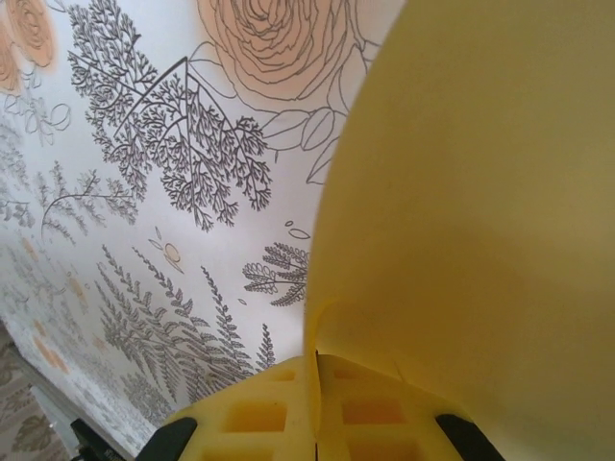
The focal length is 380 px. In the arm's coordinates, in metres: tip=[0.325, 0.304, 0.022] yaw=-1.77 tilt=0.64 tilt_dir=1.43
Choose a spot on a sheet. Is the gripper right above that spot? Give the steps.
Sheet: at (480, 193)
Where the gripper would land: (327, 359)
Gap right in the image ≈ 0.029 m
Gap up in the image ≈ 0.052 m
Image right, in the arm's axes = (cos(yaw), sin(yaw)) = (cos(-1.77), sin(-1.77)) = (-0.198, -0.980)
Image up, in the arm's axes = (-sin(yaw), cos(yaw)) = (0.980, -0.198)
Move = gap right × image right + gap up × image up = 0.029 × (-0.198, -0.980) + 0.052 × (0.980, -0.198) = (0.045, -0.039) m
New position = tip + move = (0.325, 0.304) + (0.045, -0.039) = (0.370, 0.265) m
Length of the move = √(0.045² + (-0.039)²) = 0.060 m
Lined up (within 0.02 m)? 0.060 ≥ 0.02, so no
